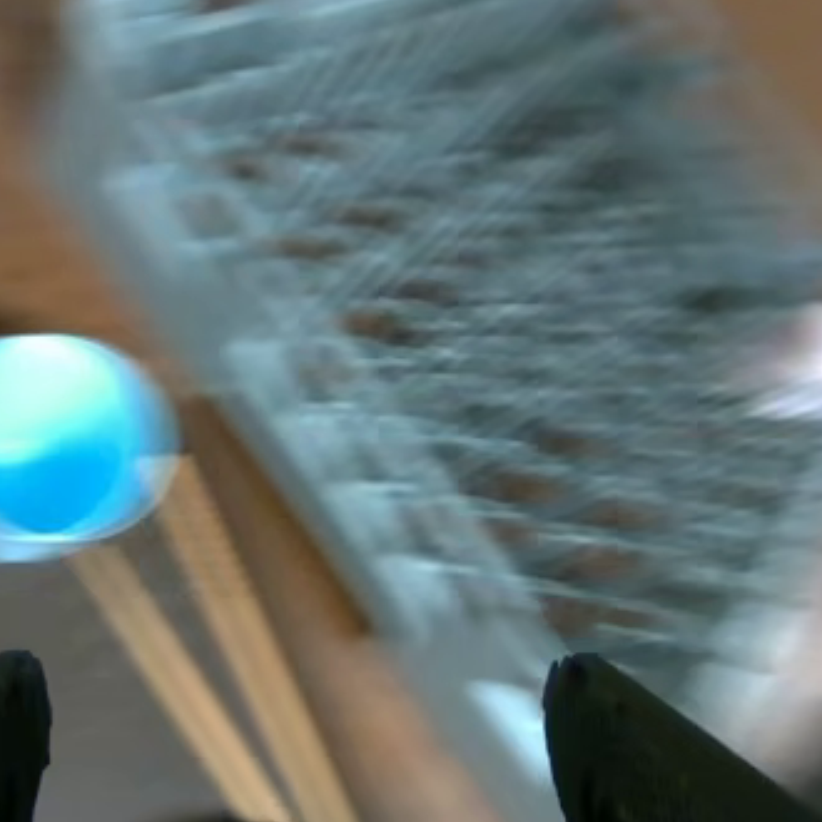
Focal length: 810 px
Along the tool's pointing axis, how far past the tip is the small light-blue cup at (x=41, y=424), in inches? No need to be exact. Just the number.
8
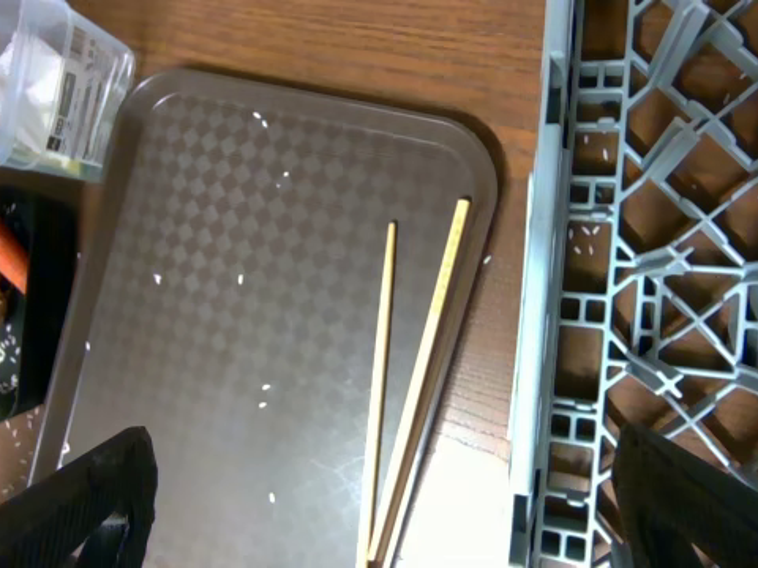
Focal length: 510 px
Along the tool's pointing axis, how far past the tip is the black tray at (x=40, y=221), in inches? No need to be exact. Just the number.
12
